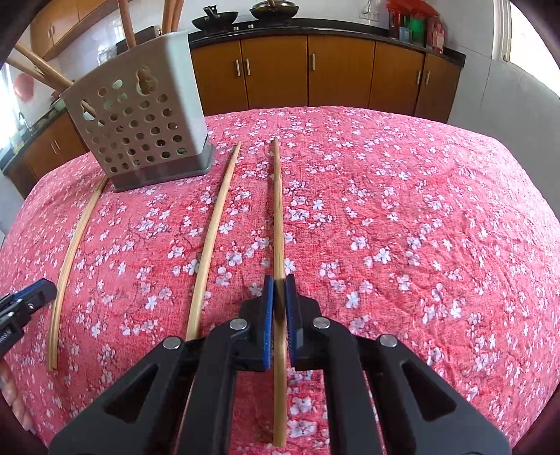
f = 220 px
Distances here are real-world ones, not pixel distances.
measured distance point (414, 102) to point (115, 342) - 172.6 centimetres
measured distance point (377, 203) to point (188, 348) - 16.5 centimetres
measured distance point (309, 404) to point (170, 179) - 22.0 centimetres
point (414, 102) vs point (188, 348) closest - point (188, 348)
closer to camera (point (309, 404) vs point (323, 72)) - point (309, 404)
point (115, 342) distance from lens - 9.9 centimetres
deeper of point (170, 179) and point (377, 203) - point (170, 179)
